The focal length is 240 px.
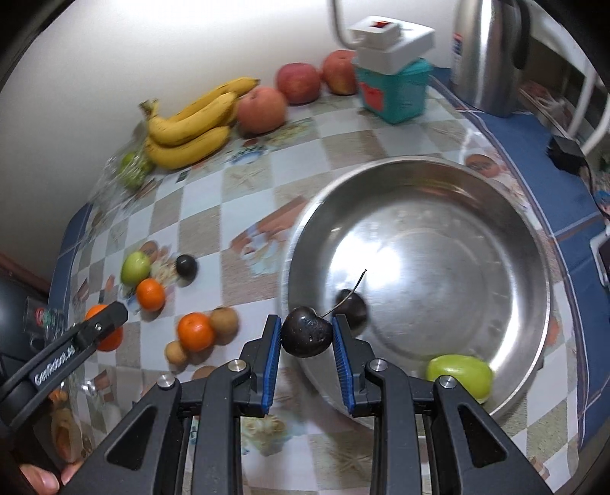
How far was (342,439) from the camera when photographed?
147mm

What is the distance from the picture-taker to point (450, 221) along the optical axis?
189mm

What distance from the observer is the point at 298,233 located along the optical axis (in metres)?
0.187

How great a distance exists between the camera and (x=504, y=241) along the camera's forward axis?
0.523ft

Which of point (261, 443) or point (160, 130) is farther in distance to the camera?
point (160, 130)

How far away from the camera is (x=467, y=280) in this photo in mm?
167

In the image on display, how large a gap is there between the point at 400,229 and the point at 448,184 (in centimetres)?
6.9

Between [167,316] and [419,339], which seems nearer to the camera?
[419,339]

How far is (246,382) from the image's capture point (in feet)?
0.244

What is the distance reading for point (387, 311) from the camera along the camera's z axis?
178mm

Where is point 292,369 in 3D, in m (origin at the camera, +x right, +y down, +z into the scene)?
(-0.010, 0.090, 0.180)

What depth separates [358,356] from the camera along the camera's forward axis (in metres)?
0.086

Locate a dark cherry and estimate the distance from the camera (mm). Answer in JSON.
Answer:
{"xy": [305, 330], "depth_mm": 115}

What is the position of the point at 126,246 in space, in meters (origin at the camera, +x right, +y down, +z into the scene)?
(-0.289, -0.025, 0.300)

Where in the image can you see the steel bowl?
(507, 235)

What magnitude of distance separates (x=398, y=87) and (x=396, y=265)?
205 millimetres

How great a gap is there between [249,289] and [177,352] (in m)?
0.097

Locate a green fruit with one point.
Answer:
(459, 375)

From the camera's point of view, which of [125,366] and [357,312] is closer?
[357,312]

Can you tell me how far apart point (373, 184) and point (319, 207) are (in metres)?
0.057

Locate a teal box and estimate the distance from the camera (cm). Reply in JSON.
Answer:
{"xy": [393, 91], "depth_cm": 20.3}
